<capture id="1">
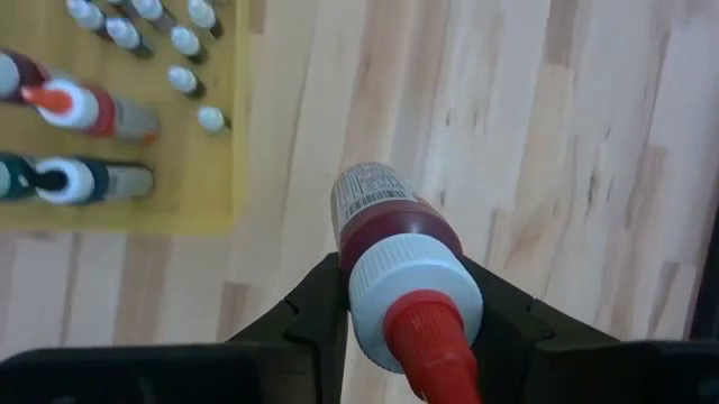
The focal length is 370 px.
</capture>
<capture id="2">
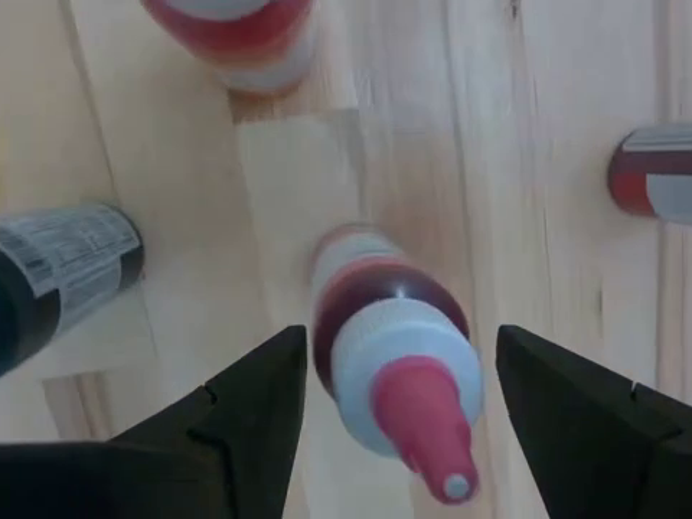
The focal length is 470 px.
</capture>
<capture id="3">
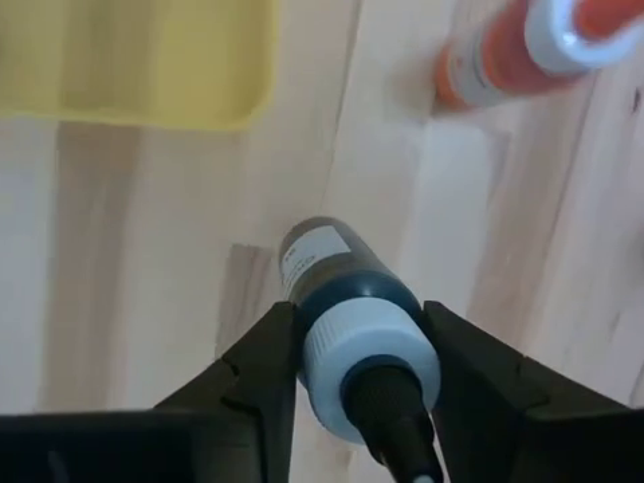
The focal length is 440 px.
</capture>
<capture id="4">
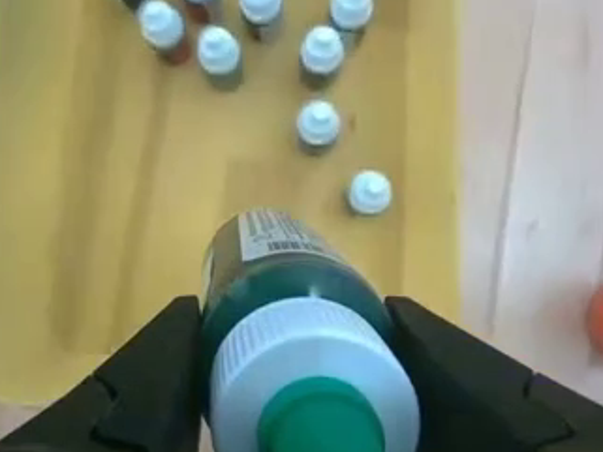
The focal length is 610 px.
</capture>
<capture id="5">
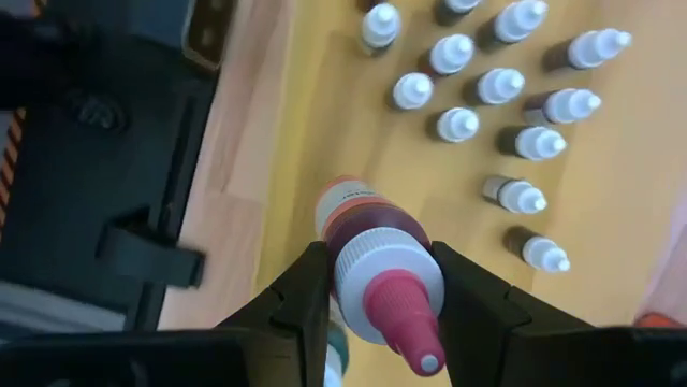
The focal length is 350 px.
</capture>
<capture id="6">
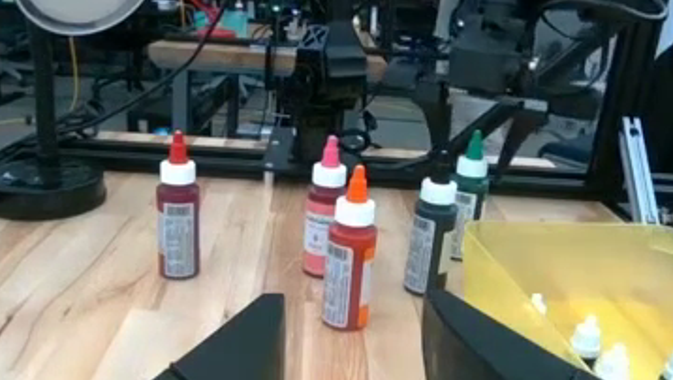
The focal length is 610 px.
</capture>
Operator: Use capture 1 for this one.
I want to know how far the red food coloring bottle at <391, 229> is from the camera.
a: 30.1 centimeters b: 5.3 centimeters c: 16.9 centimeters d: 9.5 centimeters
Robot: d
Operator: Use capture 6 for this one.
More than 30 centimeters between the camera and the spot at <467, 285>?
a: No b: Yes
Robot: b
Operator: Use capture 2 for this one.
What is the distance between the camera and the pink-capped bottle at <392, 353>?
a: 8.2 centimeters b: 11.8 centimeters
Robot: a
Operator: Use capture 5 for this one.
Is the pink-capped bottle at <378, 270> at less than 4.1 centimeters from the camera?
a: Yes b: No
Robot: b
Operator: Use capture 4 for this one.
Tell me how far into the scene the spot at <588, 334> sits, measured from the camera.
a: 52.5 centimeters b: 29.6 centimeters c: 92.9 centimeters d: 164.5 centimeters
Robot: b
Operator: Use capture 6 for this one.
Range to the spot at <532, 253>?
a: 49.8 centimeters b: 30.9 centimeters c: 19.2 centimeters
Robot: a
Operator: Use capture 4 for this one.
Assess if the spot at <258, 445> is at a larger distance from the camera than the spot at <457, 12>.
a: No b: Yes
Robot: a
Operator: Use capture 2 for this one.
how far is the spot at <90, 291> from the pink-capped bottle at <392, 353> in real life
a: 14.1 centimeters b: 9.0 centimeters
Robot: b
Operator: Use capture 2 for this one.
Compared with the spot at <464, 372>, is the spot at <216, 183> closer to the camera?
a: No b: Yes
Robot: a
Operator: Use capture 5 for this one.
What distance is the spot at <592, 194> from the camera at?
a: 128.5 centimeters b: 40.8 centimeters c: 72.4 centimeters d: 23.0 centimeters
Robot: d
